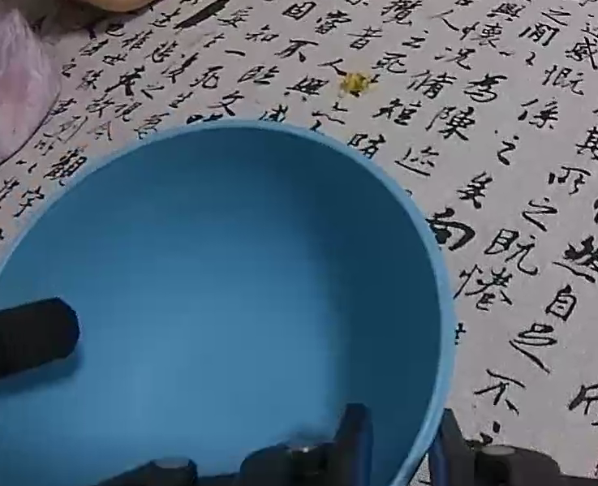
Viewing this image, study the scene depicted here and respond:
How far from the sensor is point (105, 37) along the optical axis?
0.426m

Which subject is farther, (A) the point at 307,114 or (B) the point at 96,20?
(B) the point at 96,20

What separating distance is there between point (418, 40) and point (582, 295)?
185 millimetres

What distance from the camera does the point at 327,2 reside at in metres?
0.376

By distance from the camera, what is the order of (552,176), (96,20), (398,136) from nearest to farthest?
1. (552,176)
2. (398,136)
3. (96,20)

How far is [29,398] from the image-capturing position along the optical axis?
17.3 cm

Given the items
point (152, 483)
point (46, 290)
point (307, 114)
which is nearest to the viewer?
point (152, 483)

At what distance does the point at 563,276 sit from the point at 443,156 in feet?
0.272

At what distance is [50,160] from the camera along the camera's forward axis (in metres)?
0.355

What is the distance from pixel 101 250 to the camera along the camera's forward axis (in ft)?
0.643

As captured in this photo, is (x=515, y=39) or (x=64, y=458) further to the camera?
(x=515, y=39)

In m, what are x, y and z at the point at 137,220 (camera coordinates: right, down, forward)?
(-0.054, -0.008, 0.198)

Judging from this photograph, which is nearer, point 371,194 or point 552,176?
point 371,194

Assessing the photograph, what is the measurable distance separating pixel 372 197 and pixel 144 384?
3.95 inches

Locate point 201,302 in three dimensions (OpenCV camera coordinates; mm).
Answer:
(-33, 20, 203)

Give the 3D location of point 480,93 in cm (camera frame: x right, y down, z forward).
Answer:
(9.1, -7.8, 29.3)

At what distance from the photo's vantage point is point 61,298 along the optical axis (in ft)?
0.622

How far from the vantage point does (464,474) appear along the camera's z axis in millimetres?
95

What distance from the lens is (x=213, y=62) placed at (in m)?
0.365

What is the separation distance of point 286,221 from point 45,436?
0.103 m

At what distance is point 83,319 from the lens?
0.637 feet

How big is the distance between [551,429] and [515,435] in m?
0.013

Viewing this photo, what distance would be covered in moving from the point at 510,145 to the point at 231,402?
0.172 metres
